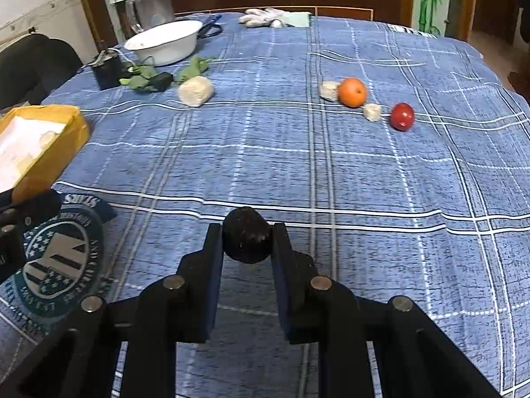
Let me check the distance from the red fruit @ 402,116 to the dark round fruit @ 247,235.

My estimate is 234 millimeters.

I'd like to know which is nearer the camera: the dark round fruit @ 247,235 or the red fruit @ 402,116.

It looks like the dark round fruit is nearer.

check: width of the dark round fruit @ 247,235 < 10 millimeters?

no

